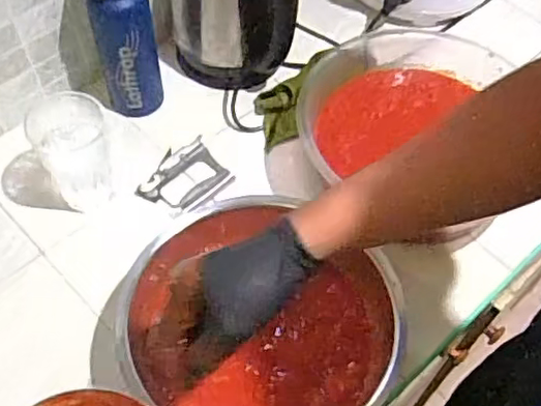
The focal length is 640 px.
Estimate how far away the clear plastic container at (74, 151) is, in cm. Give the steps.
Edge pixels: (51, 95), (105, 204)
Real size ≈ 14.5 cm
Apparent size = √((105 − 51)² + (204 − 95)²) = 122 px
Depth = focal length × real size / apparent size = 640 × 14.5 / 122 = 76.1 cm
